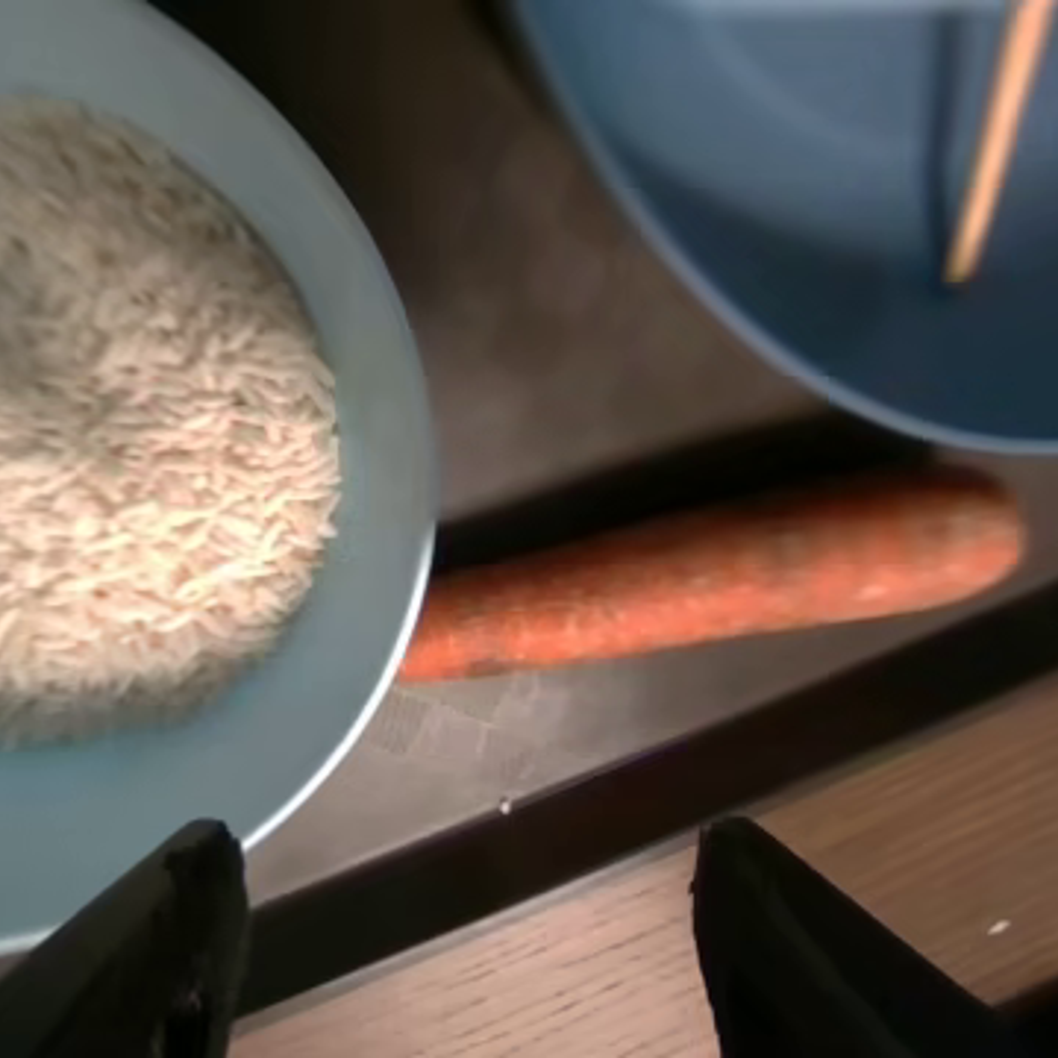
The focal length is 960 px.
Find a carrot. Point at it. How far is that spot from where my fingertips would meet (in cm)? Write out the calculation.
Where the fingertips would meet: at (450, 869), depth ≈ 9.5 cm
Carrot: at (880, 545), depth ≈ 16.6 cm
Ahead = object depth - fingertip depth = 16.6 - 9.5 = 7.1 cm
Right of the fingertips ≈ 7.4 cm
Down from the fingertips ≈ -3.1 cm
Distance = √(ahead² + right² + down²) = √(7.1² + 7.4² + (-3.1)²) = 10.7 cm
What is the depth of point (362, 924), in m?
0.190
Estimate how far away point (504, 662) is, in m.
0.163
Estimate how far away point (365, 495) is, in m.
0.146
